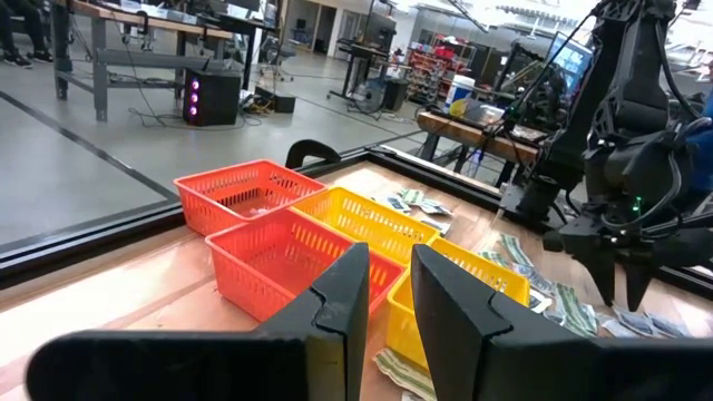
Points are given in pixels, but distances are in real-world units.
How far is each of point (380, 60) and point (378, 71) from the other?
0.29 m

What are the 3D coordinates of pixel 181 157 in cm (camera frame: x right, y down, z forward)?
(-112.8, -29.2, 227.0)

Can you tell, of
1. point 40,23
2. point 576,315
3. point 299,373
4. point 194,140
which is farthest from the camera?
point 40,23

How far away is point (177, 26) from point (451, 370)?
2565 millimetres

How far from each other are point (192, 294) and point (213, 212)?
0.09 meters

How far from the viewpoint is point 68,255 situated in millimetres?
316

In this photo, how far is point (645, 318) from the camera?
0.47 metres

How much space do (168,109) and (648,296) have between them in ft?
11.35

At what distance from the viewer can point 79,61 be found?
3147mm

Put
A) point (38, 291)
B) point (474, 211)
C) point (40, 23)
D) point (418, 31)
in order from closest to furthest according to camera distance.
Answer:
point (38, 291)
point (474, 211)
point (40, 23)
point (418, 31)

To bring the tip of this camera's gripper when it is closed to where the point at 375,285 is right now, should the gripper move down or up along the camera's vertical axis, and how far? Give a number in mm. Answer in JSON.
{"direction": "down", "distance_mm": 63}

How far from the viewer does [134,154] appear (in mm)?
2172

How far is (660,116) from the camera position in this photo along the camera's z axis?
0.42m

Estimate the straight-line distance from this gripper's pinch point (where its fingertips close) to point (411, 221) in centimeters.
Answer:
34.8

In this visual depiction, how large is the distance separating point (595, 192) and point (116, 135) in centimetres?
274.8

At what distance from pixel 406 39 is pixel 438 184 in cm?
389.3

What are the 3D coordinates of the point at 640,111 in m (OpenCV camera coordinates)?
(0.333, -0.109, 0.423)

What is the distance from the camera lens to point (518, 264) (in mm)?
527

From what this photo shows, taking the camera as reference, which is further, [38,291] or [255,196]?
[255,196]

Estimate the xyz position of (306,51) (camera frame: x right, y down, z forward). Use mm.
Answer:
(-654, -1893, 4480)

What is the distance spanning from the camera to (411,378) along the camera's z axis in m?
0.29

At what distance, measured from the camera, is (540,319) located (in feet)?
0.21

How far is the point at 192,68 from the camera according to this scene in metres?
2.92

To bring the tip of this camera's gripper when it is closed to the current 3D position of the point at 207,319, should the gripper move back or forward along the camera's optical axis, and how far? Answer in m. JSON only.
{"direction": "forward", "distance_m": 0.193}

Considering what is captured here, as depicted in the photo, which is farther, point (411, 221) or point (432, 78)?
point (432, 78)

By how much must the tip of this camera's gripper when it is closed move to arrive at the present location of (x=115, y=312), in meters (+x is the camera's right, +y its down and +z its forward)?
(-0.206, 0.068, 0.177)

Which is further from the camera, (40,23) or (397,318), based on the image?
(40,23)
